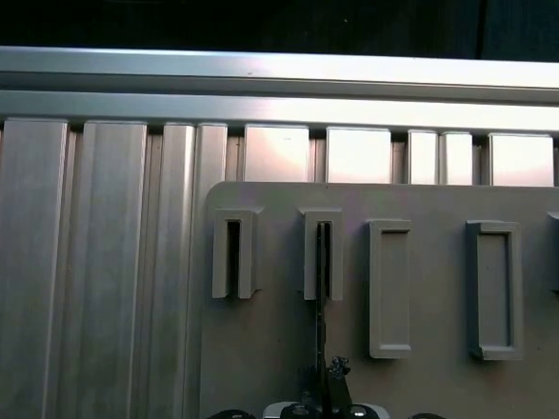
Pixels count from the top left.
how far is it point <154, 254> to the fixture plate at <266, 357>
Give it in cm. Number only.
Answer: 7.0
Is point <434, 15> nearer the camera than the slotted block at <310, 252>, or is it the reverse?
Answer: slotted block at <310, 252>
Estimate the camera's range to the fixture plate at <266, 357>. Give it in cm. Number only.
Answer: 17.0
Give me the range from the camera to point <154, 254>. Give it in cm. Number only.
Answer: 17.7
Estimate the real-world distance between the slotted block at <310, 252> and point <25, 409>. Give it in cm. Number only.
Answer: 15.2
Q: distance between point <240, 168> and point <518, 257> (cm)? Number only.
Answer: 13.0
